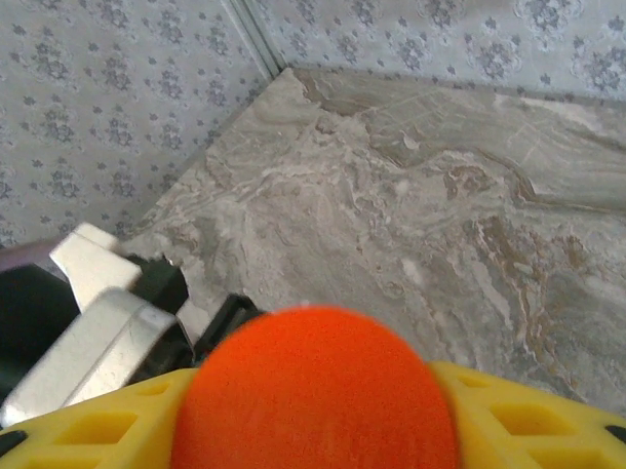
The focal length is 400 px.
The nearer to the camera, of point [240, 101] and point [518, 186], is point [518, 186].
Seen from the camera, point [200, 238] lies at a depth of 0.55 m.
Of the pair point [373, 333] and point [363, 27], the one farther out is point [363, 27].
Between point [146, 390] and point [50, 182], the one that lies farther from the camera is point [50, 182].
The straight-line distance between point [50, 182] and point [373, 333] is 0.66 m.
The direct distance between point [146, 390] and point [200, 238] works out to 0.49 m.
